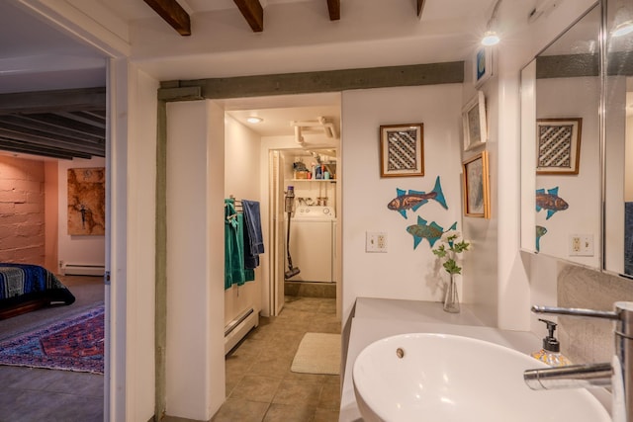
What is the real-world size of the ceiling beam at [324, 79] at its longest? (Unit: m)
1.74
I'm curious how long the vacuum cleaner is. (Unit: m)
1.19
Find the true width of the gray bath mat. (Unit: m)
0.44
